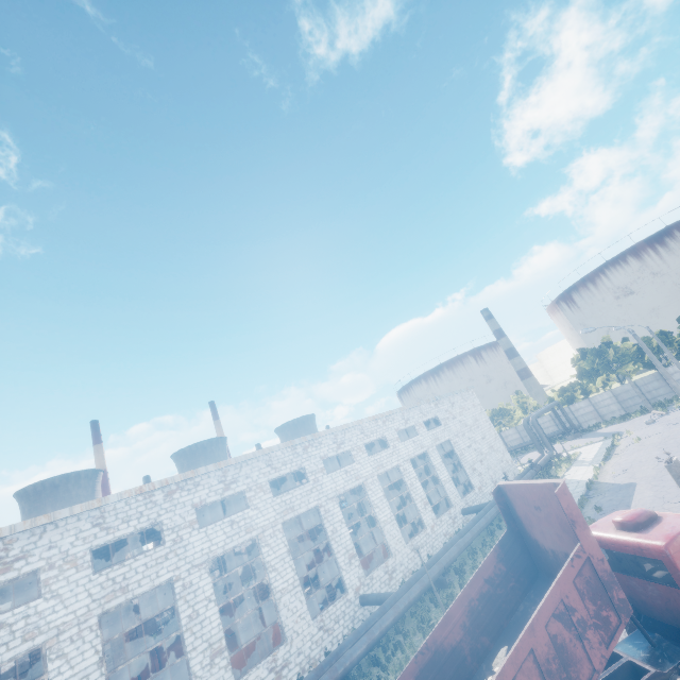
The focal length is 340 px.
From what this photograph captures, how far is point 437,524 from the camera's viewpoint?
2773cm

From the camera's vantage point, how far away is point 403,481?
92.5 feet

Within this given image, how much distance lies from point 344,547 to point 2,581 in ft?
53.7

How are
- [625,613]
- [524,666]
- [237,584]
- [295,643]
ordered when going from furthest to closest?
[237,584] → [295,643] → [625,613] → [524,666]

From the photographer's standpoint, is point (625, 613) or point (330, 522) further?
point (330, 522)

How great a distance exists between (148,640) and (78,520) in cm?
3944

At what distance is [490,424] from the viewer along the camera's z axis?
4175cm

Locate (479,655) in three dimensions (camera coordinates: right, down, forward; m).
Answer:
(3.71, 8.38, 9.04)

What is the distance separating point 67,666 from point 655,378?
198 ft

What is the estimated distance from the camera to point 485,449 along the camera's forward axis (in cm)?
3797

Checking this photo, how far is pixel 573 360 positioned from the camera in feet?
187

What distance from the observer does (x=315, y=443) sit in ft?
80.7

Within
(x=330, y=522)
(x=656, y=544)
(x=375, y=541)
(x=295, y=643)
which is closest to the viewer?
(x=656, y=544)

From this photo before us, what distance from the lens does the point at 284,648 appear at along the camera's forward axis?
17.0 metres

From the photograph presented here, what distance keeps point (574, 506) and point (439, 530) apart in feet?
75.3

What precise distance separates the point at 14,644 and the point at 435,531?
24808 millimetres

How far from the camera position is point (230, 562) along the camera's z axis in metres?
32.8

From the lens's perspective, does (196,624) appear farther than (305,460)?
No

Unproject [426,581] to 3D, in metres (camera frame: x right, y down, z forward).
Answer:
(4.81, 13.42, 18.88)

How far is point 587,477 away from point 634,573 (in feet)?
74.2

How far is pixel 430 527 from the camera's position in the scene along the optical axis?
27125 mm

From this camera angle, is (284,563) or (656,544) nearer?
(656,544)

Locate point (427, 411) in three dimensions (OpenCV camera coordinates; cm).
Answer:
(906, 741, 3512)
